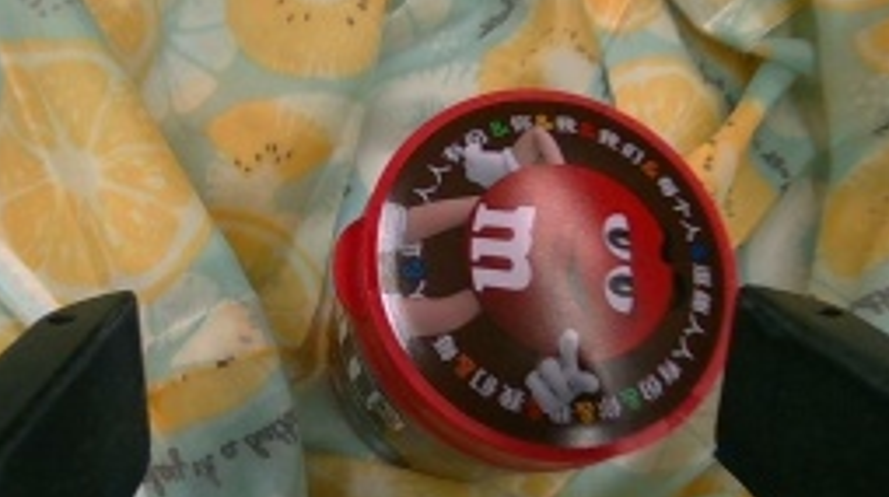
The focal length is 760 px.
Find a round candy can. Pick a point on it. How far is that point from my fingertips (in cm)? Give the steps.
Where the fingertips would meet: pixel (429, 320), depth ≈ 11.2 cm
Round candy can: pixel (537, 271), depth ≈ 12.1 cm
Forward = object depth - fingertip depth = 12.1 - 11.2 = 0.9 cm
Right of the fingertips ≈ 1.8 cm
Down from the fingertips ≈ -0.7 cm
Total distance = sqrt(forward^2 + right^2 + down^2) = sqrt(0.9^2 + 1.8^2 + (-0.7)^2) = 2.1 cm
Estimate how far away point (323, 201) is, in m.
0.188
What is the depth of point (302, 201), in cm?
18.5
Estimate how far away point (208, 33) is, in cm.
18.4
